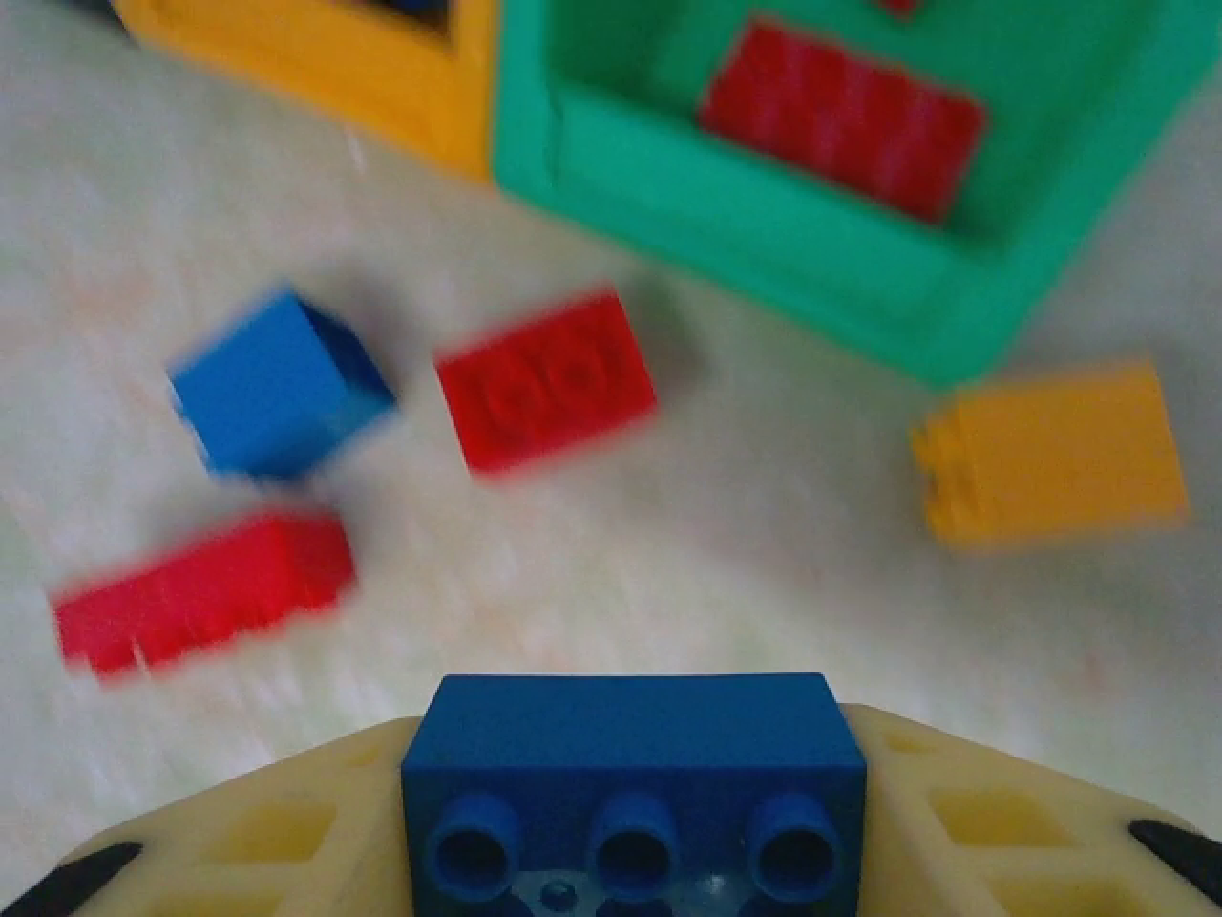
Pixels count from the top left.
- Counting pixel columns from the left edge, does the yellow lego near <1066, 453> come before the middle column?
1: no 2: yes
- 1
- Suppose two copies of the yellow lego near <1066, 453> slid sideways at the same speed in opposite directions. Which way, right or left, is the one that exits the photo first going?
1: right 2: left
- 1
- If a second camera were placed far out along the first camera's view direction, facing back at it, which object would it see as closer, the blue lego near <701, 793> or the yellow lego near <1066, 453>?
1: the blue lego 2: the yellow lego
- 2
